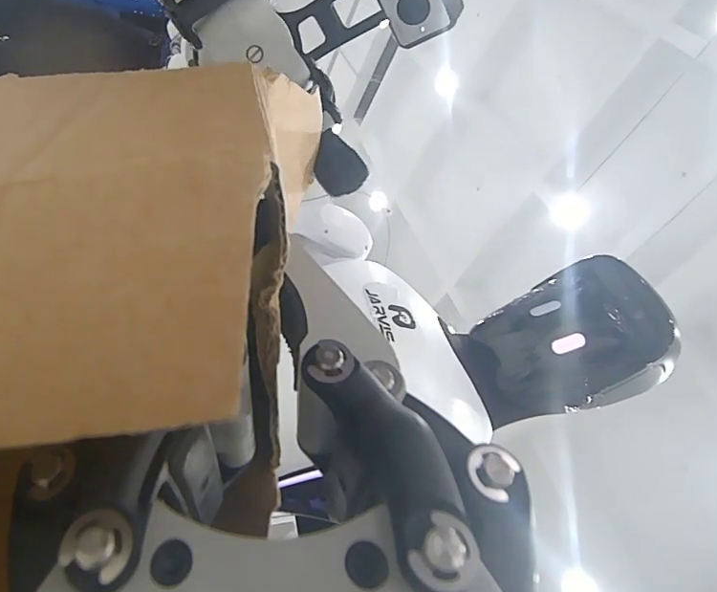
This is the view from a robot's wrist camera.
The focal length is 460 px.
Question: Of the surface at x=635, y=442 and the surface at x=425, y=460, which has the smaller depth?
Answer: The surface at x=425, y=460

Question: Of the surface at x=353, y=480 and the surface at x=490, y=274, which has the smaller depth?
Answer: The surface at x=353, y=480

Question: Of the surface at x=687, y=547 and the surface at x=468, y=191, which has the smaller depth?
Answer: The surface at x=687, y=547

